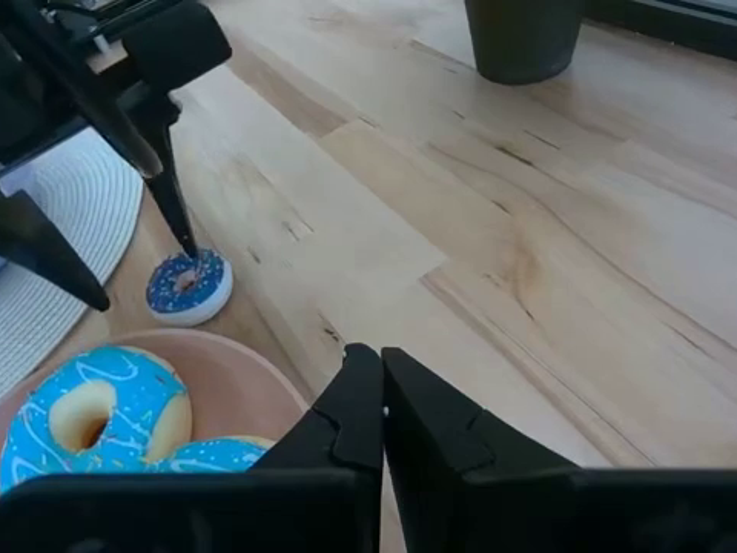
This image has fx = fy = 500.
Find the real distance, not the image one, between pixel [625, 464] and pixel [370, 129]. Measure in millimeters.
About 251 mm apart.

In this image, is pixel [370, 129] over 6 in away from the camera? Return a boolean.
True

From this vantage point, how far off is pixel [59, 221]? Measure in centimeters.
The depth is 34.6 cm.

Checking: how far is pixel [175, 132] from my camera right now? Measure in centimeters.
I'd say 39.9 cm.

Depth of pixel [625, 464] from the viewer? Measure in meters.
It's about 0.186 m away.

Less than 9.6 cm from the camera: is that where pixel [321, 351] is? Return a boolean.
False

